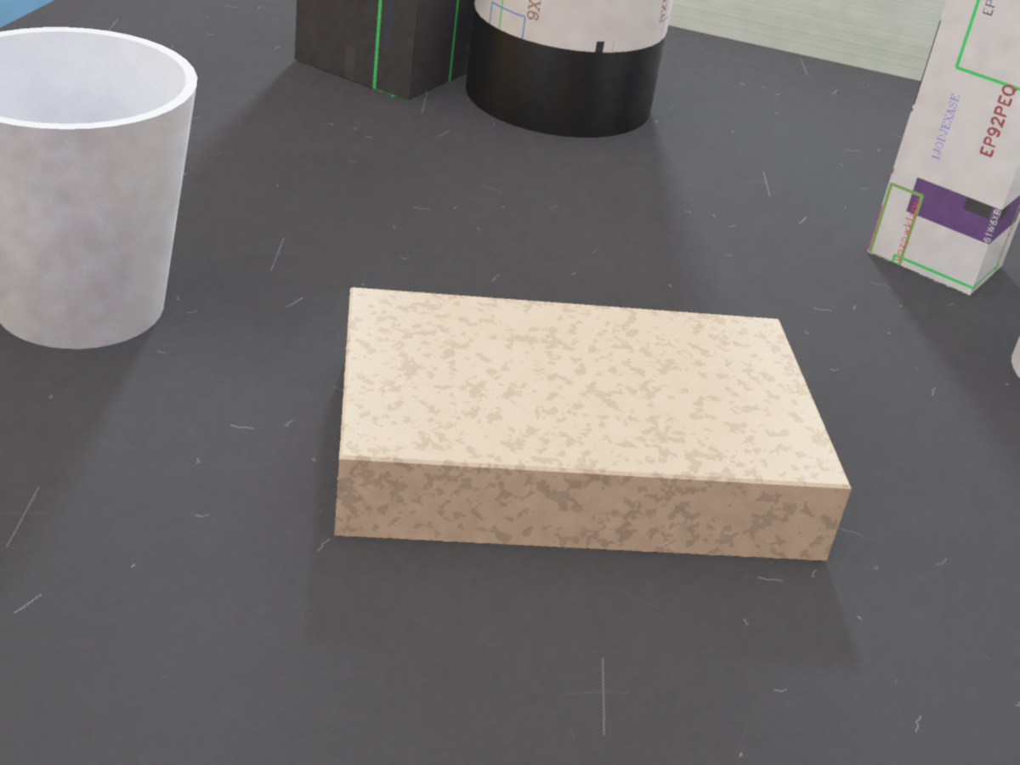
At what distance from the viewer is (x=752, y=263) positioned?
20.36 inches

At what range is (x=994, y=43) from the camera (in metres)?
0.474

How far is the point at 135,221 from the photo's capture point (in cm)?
39.4

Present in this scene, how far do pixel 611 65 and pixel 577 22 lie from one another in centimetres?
2.6

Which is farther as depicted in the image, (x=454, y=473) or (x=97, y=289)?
(x=97, y=289)

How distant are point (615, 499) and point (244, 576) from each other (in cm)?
9.9

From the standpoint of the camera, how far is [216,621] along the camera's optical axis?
0.328m

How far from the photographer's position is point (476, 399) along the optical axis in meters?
0.371

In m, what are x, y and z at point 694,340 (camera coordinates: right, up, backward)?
(0.057, 0.013, -0.412)

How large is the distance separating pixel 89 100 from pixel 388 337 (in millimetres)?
131

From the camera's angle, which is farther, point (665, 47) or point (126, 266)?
point (665, 47)

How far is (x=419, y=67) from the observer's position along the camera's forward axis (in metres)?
0.600

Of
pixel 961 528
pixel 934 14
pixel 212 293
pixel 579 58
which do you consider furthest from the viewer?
pixel 934 14

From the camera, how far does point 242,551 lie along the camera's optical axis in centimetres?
34.9

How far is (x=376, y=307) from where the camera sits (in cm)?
40.4

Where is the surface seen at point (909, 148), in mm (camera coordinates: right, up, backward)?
(152, 89, -509)

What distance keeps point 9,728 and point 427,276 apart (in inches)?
9.10

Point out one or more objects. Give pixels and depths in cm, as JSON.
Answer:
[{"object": "box", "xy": [580, 429], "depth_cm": 36.6}]
